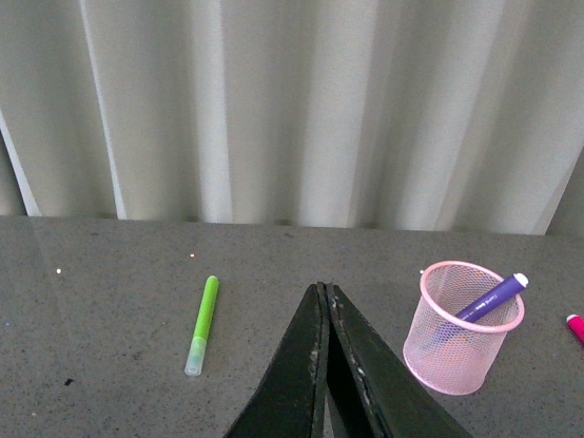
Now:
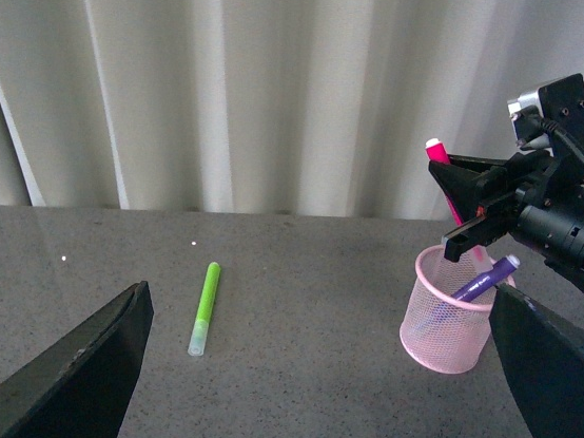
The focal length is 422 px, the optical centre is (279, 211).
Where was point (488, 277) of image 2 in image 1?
[495, 295]
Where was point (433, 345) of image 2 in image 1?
[438, 366]
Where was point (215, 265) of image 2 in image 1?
[214, 278]
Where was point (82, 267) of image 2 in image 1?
[77, 280]
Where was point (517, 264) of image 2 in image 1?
[525, 283]
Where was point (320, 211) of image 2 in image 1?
[322, 222]
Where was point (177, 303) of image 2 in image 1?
[174, 319]
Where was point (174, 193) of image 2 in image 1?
[172, 203]
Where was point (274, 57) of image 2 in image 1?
[275, 66]
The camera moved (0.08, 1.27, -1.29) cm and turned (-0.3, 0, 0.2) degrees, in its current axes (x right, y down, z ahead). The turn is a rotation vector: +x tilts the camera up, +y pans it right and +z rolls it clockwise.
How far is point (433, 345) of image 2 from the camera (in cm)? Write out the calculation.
In image 1: (438, 366)
Lens distortion: small
With the camera's turn undone = (438, 366) rotated by (0.3, 0, -0.2) degrees = (438, 363)
Shift in y = 363 - 345 = 18 px
Pixels from centre = 363 - 211 = 152 px
Depth = (focal length * move down - pixels from centre * move ahead) / shift = (422 * 1.27 - 152 * (-1.29)) / 18 = (535.94 - (-196.08)) / 18 = 732.02 / 18 = 40.7 cm
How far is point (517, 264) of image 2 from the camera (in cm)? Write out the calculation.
In image 1: (525, 283)
Lens distortion: small
With the camera's turn undone = (525, 283) rotated by (0.3, 0, -0.2) degrees = (525, 280)
Shift in y = 280 - 264 = 16 px
Pixels from centre = 280 - 211 = 69 px
Depth = (focal length * move down - pixels from centre * move ahead) / shift = (422 * 1.27 - 69 * (-1.29)) / 16 = (535.94 - (-89.01)) / 16 = 624.95 / 16 = 39.1 cm
